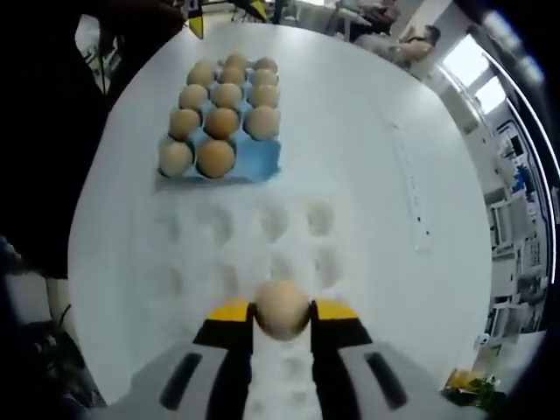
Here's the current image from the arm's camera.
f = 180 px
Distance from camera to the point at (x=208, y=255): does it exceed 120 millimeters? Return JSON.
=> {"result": true}
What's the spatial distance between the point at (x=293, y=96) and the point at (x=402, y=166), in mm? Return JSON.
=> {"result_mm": 226}
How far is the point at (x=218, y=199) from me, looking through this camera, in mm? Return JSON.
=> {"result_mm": 167}
